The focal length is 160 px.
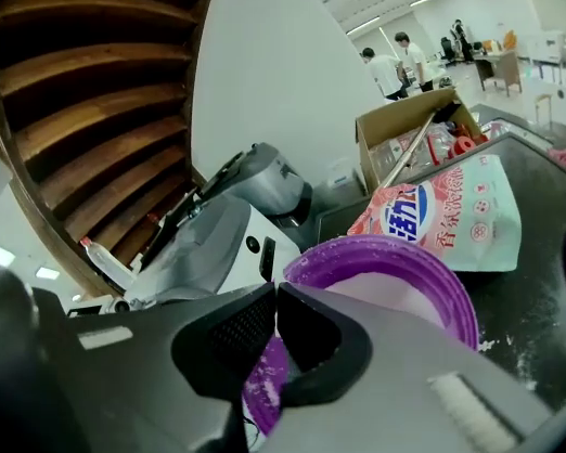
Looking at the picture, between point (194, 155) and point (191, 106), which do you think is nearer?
point (191, 106)

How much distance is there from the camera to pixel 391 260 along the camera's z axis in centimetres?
12.4

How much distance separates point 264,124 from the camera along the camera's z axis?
42.34 inches

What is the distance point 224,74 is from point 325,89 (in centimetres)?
73.1

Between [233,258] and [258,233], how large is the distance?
141 mm

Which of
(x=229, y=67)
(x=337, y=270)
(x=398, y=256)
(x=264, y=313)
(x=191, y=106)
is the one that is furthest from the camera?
(x=191, y=106)

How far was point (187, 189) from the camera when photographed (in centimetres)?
160.4

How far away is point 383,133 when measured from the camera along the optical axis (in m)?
0.641

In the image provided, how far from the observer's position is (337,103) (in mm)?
898

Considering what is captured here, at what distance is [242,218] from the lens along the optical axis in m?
0.478

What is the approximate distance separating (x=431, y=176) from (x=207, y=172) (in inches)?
66.24

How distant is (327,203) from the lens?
125.0 cm

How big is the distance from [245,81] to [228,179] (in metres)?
0.754

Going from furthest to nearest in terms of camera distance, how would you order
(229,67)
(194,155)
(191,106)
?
(194,155), (191,106), (229,67)

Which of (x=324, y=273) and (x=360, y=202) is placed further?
(x=360, y=202)

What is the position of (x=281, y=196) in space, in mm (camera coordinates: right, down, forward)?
(-9, -167, 906)

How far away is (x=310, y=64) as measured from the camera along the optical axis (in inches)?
29.30

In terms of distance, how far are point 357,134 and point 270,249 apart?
67.8 cm

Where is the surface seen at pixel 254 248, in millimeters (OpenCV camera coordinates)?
(-79, 62, 450)

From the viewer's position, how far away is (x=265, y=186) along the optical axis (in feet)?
2.811

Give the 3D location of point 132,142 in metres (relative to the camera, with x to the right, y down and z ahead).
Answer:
(-0.973, -0.507, 0.736)

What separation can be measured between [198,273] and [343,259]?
0.932 feet

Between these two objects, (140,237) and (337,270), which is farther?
(140,237)
